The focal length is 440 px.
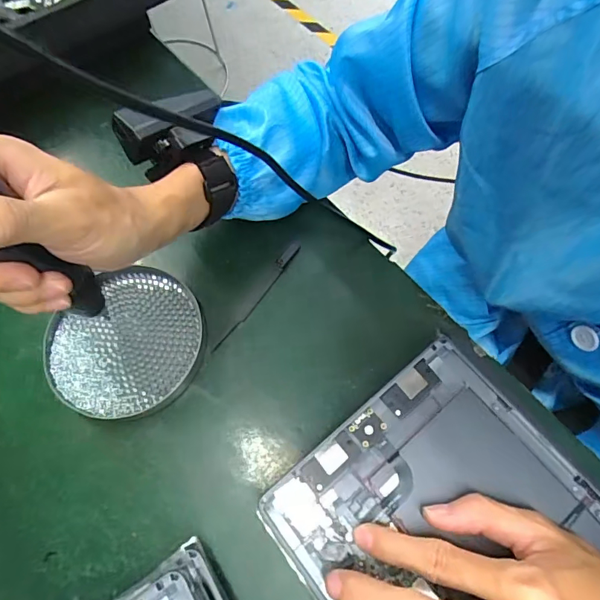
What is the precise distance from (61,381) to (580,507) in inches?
13.83

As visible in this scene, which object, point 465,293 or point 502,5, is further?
point 465,293

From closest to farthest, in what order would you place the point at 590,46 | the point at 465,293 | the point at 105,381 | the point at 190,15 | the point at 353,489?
the point at 590,46 → the point at 353,489 → the point at 105,381 → the point at 465,293 → the point at 190,15

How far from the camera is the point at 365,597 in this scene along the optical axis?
0.235m

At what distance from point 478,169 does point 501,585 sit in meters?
0.239

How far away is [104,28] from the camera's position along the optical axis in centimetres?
41.0

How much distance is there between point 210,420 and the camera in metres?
0.325

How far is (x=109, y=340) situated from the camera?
337 millimetres

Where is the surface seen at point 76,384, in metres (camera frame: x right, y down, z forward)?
(-0.160, 0.059, 0.320)

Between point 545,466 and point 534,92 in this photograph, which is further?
point 545,466

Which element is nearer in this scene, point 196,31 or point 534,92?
point 534,92

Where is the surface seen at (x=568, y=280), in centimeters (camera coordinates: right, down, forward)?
(17.0, -1.4, 28.3)

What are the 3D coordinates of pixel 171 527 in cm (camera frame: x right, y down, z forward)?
(-8.5, 14.7, 30.4)

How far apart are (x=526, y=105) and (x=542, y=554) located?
0.247 meters

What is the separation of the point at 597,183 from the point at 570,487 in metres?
0.186

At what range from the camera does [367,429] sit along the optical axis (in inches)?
11.72

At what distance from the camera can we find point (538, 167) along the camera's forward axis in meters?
0.273

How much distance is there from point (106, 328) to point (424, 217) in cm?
106.0

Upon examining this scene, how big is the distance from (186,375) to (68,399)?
8.2 cm

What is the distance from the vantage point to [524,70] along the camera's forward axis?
233mm

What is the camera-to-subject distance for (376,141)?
35.2 centimetres

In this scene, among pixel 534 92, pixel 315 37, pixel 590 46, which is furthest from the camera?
pixel 315 37

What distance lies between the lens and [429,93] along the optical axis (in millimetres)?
286
